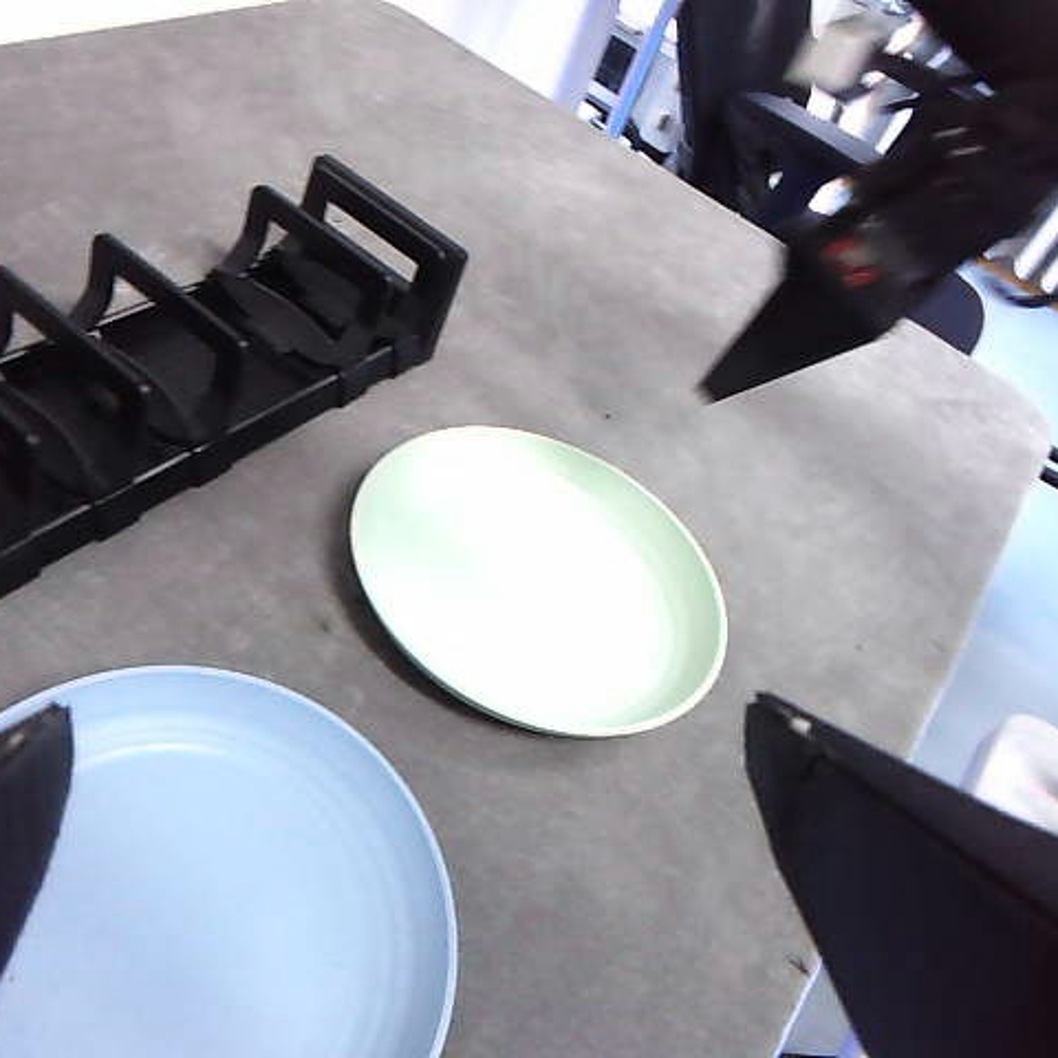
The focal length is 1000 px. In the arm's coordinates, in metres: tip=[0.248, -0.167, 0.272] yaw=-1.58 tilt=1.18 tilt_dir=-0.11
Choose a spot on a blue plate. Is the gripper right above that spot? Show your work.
Blue plate: at (219, 871)
Where the gripper would land: below the image
Gap right in the image ≈ -0.015 m
Gap up in the image ≈ 0.107 m
Image right, in the arm's axes = (cos(yaw), sin(yaw)) = (cos(-1.58), sin(-1.58)) = (-0.009, -1.000)
Image up, in the arm's axes = (-sin(yaw), cos(yaw)) = (1.000, -0.009)
Move = gap right · image right + gap up · image up = -0.015 · (-0.009, -1.000) + 0.107 · (1.000, -0.009) = (0.107, 0.014) m
Target = tip + move = (0.248, -0.167) + (0.107, 0.014) = (0.355, -0.153) m
Distance to move = √(0.107² + 0.014²) = 0.108 m
Lined up (within 0.02 m)? 0.108 ≥ 0.02, so no
